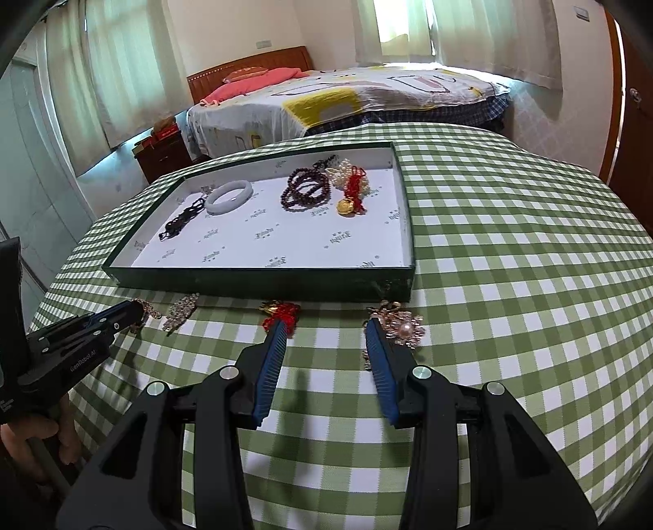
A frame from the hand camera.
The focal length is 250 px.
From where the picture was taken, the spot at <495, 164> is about 0.28 m away.
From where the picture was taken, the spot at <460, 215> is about 0.22 m away.
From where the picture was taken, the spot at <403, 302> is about 0.16 m away.
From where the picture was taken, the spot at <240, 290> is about 0.18 m away.
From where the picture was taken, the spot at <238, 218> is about 0.27 m away.
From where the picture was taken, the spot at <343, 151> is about 0.30 m away.
